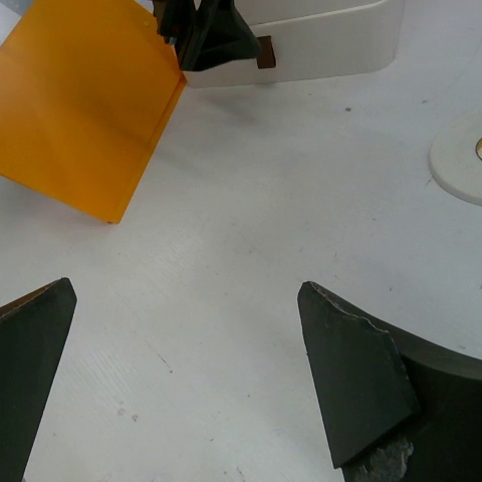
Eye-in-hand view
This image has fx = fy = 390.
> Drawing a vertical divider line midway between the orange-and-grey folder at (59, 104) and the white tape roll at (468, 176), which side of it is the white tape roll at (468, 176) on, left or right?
right
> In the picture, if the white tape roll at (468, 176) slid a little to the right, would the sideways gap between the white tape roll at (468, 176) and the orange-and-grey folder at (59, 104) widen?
yes
